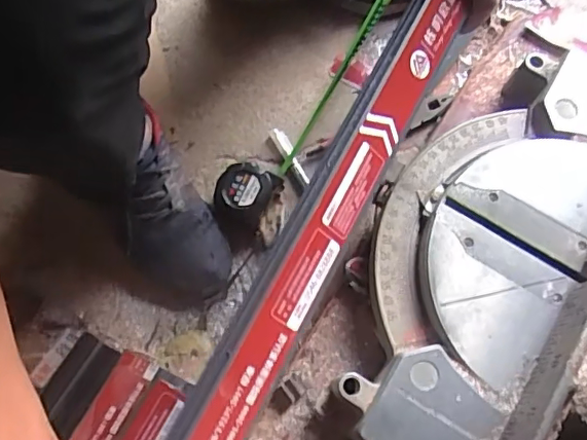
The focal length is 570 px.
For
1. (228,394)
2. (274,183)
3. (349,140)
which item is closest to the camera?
(228,394)

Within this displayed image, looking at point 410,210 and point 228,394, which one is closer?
point 228,394

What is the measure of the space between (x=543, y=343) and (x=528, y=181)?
16.9 centimetres

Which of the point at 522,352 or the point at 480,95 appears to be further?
the point at 480,95

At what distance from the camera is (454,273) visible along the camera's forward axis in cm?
55.3

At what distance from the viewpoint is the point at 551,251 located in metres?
0.569

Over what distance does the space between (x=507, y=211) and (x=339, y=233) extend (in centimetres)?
23.9

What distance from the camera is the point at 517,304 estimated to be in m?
0.546

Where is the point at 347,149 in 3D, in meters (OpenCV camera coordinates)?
(0.041, -0.052, 0.426)

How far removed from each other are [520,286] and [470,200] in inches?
3.84

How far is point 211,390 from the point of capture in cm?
37.3

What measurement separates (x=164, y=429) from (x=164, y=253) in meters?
0.184

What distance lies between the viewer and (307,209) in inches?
16.34

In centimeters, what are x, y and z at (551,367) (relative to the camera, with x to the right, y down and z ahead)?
(22.2, 12.7, 48.8)

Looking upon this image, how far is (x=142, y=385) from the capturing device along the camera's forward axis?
22.27 inches

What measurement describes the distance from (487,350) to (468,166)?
188 mm

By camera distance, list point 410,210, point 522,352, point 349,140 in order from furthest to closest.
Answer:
point 410,210, point 522,352, point 349,140

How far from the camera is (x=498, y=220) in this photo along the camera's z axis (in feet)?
1.892

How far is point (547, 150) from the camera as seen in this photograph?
610 mm

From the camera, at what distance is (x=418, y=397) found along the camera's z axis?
0.517 metres

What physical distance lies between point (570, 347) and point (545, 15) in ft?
1.554

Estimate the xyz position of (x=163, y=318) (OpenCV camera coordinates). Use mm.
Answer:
(-145, 110, 649)

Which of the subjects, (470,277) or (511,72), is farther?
(511,72)
